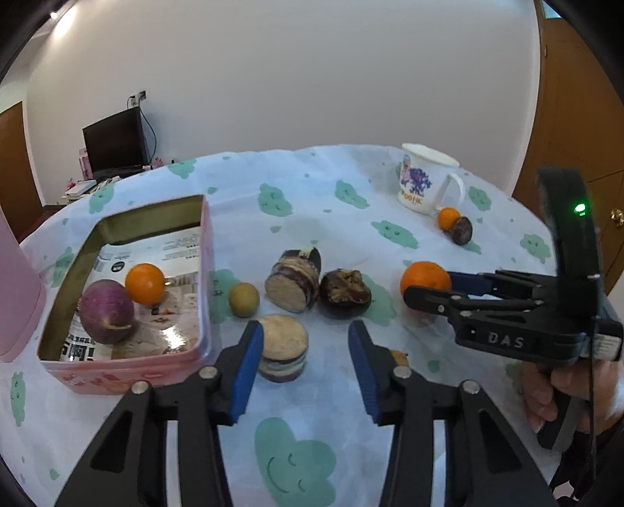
Q: Which way should I slide the crop box to centre the orange at (144, 280), left or right?
[a] right [b] left
A: b
Q: Which side of the orange at (144, 280), right or left in the camera view, faces away from the small yellow-green fruit at (243, 298)?
[a] left [b] right
A: a
